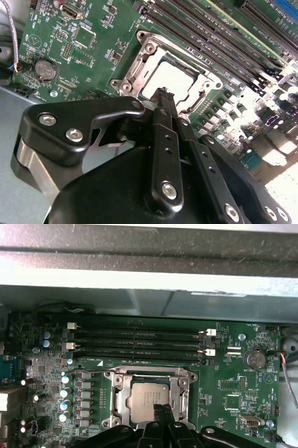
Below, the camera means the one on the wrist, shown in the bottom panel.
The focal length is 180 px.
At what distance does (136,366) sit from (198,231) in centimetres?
16.4

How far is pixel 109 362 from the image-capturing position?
0.667 feet

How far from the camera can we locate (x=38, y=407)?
0.203 metres

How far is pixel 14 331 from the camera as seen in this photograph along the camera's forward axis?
0.202 meters

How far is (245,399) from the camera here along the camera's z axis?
0.667ft

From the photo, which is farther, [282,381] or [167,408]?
[282,381]

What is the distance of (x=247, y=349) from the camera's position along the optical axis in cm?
20.4

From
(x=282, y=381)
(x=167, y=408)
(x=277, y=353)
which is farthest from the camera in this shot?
(x=282, y=381)

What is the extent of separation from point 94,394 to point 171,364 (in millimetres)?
91

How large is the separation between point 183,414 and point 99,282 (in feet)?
0.591

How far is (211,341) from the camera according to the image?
0.204 meters

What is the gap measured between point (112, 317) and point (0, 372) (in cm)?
13.2

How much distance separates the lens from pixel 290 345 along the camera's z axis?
21.8 centimetres

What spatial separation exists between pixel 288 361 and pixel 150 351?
163 mm

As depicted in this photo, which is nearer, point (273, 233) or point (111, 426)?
point (273, 233)

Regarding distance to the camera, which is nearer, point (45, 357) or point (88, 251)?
point (88, 251)

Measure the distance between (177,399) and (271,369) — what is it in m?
0.111

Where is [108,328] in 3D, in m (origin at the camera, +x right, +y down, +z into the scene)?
(-0.045, -0.011, 0.204)

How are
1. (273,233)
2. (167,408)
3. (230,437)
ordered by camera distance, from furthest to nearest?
(167,408)
(230,437)
(273,233)

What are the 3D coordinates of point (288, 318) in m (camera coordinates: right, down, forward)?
(0.132, -0.019, 0.174)

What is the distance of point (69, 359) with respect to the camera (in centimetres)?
19.6

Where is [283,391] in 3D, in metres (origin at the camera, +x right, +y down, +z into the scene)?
(0.161, 0.063, 0.218)

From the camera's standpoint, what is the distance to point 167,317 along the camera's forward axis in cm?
19.7
